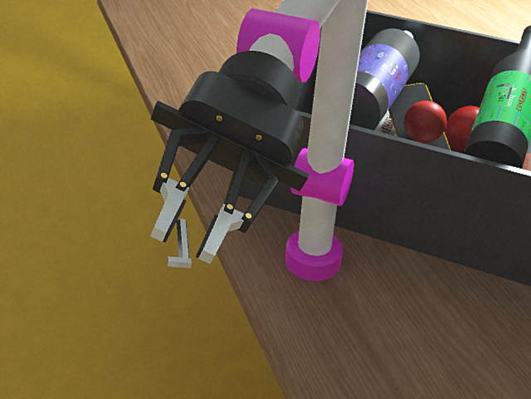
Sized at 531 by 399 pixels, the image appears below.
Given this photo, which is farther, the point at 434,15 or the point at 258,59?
the point at 434,15

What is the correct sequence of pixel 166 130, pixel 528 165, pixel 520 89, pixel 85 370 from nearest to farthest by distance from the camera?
pixel 520 89
pixel 528 165
pixel 166 130
pixel 85 370

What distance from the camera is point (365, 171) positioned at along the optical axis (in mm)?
930

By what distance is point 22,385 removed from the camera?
157.2 cm

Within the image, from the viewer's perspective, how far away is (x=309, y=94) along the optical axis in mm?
1244

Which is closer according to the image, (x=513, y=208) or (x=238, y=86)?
(x=238, y=86)

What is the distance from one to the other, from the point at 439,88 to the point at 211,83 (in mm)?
796

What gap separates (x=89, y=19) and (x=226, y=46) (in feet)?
6.382

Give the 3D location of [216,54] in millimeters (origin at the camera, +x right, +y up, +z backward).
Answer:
(-105, 307, -1437)

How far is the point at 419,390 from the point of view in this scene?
0.780 meters

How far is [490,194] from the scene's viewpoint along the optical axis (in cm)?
87.0

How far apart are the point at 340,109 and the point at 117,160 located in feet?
5.352

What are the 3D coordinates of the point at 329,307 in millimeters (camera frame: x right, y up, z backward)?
(83, -139, -877)

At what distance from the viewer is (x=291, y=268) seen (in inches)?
36.03

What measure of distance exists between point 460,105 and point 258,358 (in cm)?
79.2

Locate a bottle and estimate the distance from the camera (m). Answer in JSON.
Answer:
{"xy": [382, 76], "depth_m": 0.968}

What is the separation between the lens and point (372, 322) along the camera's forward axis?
2.820ft

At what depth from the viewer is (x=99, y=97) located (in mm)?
2624
